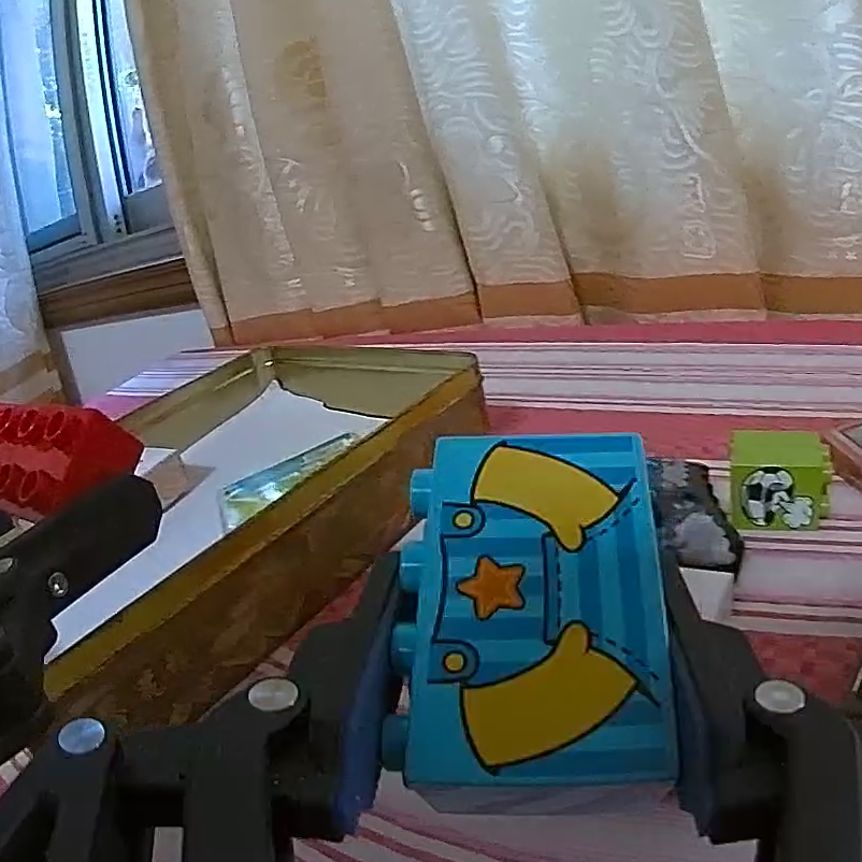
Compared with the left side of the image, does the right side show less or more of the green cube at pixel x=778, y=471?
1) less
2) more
2)
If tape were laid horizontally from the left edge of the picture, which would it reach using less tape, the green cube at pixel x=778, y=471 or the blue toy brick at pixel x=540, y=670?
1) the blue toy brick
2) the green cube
1)
